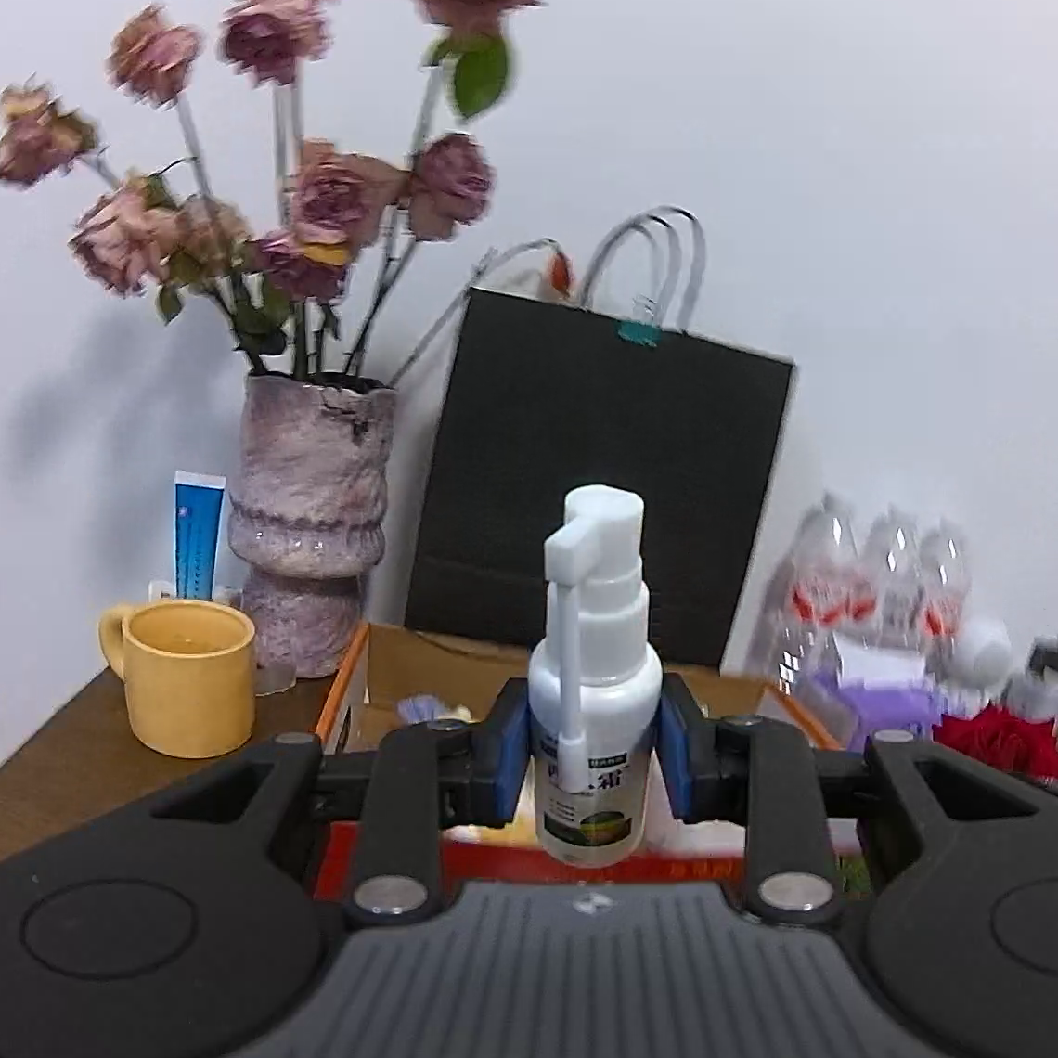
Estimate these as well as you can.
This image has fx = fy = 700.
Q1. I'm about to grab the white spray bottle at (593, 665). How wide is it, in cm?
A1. ~2.5 cm

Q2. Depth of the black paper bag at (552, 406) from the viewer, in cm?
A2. ~49.7 cm

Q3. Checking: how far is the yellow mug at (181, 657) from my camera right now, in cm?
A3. ~36.2 cm

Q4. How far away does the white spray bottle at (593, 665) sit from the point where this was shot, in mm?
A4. ~121 mm

